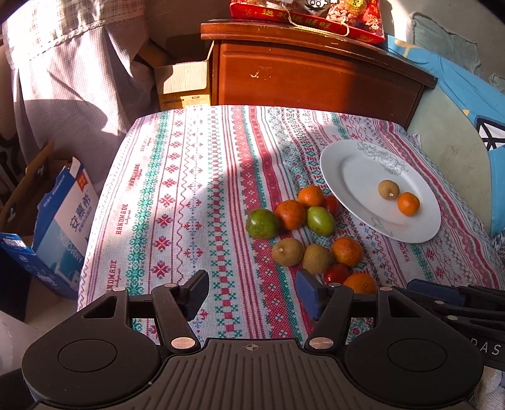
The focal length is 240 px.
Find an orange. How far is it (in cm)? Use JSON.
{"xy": [347, 252], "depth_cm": 20.7}
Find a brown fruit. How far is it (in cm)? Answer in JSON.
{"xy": [288, 251], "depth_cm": 20.4}
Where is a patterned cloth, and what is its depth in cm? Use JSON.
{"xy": [188, 174], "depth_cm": 28.8}
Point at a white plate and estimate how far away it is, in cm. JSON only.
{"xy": [353, 167], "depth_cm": 32.5}
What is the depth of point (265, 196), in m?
0.273
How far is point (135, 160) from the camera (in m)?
0.292
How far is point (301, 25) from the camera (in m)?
0.441
